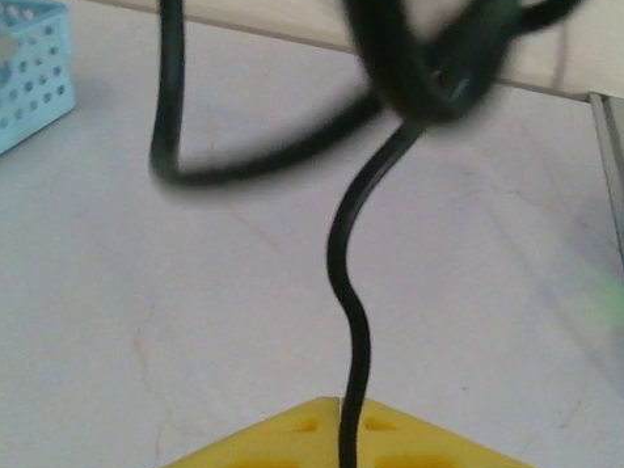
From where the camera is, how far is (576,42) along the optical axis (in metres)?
0.508

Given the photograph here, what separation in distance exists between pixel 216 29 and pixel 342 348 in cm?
44.1

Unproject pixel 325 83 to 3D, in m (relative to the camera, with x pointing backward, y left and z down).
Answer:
(-0.503, -0.014, -0.147)

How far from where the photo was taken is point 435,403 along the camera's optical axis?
0.830 ft

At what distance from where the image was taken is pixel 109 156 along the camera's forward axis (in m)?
0.390

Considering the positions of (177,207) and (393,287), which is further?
(177,207)

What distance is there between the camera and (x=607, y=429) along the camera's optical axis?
0.247 metres

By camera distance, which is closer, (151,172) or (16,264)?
(16,264)

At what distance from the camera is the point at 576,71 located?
524 mm

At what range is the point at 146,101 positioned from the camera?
453 millimetres

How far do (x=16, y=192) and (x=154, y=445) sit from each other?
0.708 ft

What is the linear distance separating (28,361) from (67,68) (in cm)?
25.0

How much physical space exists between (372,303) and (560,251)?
14.3 cm

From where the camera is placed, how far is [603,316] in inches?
11.87

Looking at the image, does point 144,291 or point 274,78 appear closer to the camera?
point 144,291

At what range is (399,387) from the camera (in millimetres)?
258

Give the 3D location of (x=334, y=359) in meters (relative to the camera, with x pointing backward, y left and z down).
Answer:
(-0.269, -0.012, 0.066)
